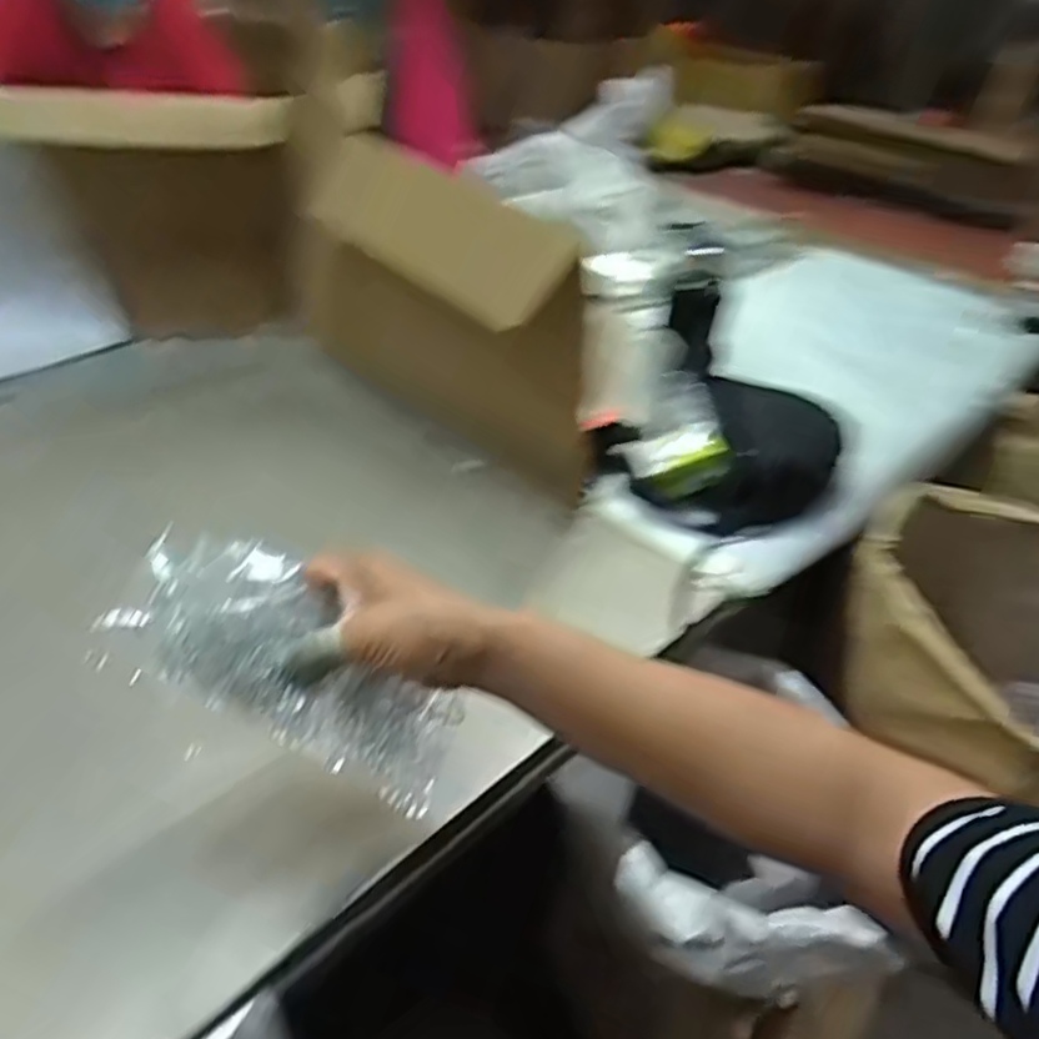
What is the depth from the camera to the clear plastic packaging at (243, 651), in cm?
42.9
